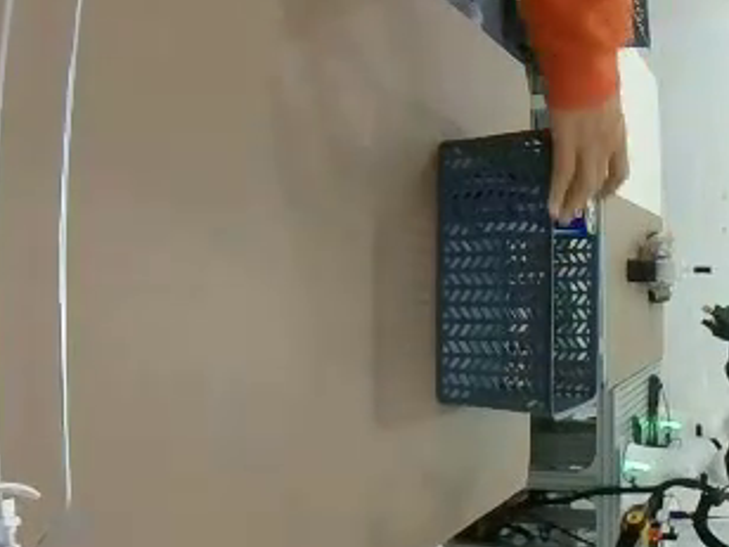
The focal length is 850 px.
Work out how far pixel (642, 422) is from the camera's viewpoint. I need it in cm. 284.2 cm.
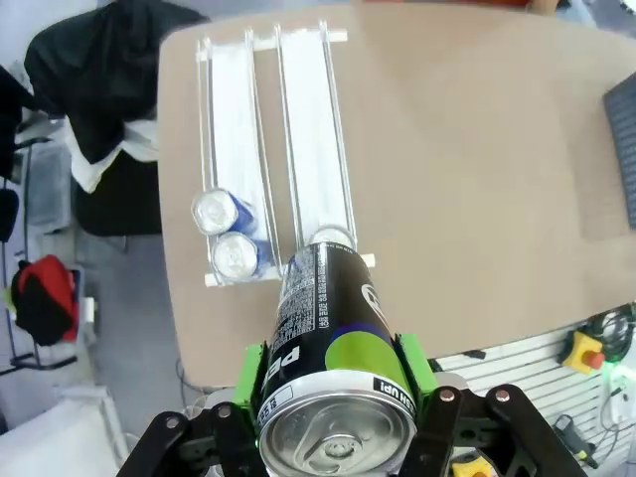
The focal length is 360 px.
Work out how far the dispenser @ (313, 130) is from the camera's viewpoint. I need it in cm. 51.0 cm.
